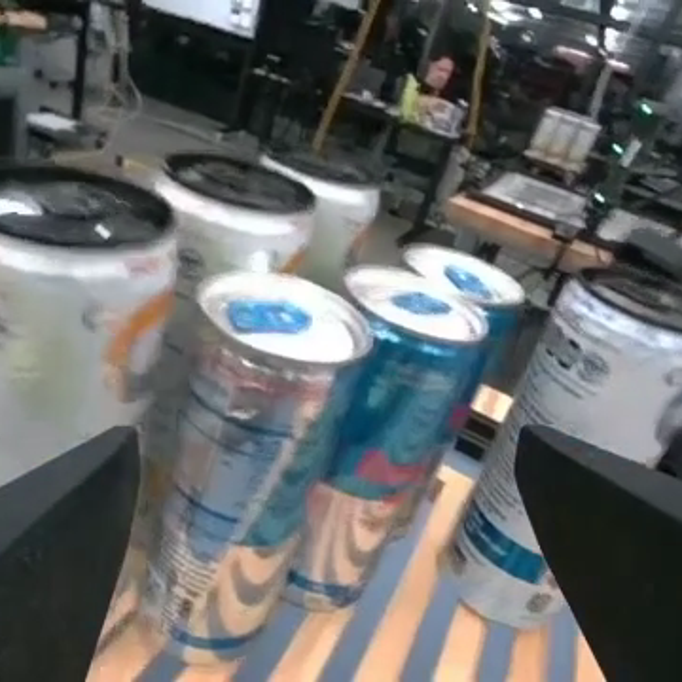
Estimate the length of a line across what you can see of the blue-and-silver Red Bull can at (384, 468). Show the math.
True size ~ 13.2 cm
Endpoints: (362, 589), (421, 276)
Apparent size = sqrt((421 - 362)**2 + (589 - 276)**2) = 319 px
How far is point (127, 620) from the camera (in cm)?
22.9
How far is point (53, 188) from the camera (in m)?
0.162
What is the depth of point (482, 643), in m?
0.269
